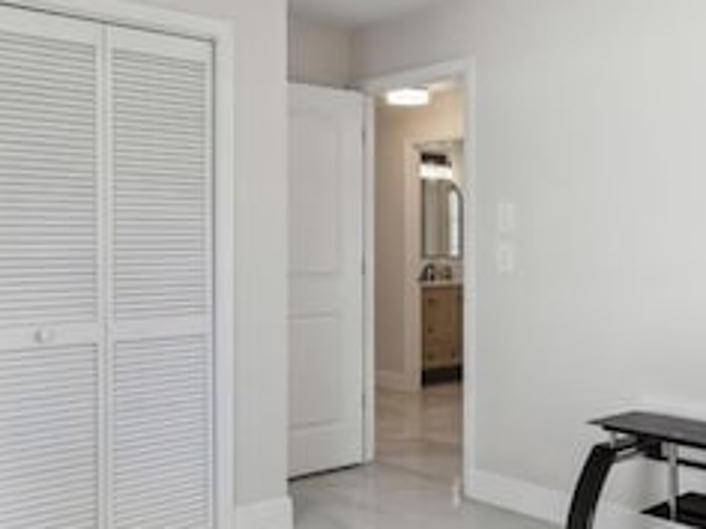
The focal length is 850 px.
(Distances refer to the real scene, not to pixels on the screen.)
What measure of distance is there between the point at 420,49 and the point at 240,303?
178cm

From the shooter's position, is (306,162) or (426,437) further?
(426,437)

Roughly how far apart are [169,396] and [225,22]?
1.53 m

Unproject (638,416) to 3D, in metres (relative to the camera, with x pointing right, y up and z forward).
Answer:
(1.11, -0.59, 3.32)

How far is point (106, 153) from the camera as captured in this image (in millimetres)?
3200

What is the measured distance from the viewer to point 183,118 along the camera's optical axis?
342cm

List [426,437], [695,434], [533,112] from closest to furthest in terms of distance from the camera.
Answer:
[695,434] → [533,112] → [426,437]

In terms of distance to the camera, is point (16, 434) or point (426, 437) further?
point (426, 437)

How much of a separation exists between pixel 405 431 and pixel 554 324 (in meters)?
2.13

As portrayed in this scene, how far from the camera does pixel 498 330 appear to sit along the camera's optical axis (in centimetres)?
412

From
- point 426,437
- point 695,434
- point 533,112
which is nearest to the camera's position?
point 695,434

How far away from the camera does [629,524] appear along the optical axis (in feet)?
11.7

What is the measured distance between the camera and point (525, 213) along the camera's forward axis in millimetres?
3978

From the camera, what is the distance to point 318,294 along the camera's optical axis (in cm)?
467

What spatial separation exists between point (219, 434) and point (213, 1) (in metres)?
1.77

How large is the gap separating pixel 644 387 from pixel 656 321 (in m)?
0.28

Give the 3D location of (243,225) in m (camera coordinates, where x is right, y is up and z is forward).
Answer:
(-0.46, 0.16, 3.59)

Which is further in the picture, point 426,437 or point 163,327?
point 426,437

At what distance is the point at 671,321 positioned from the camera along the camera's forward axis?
135 inches

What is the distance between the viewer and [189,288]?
3.46 meters

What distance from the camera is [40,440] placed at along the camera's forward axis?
3.05 metres

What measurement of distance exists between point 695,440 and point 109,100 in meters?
2.43

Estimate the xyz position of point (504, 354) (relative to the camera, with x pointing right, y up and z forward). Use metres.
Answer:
(0.73, -0.43, 4.09)
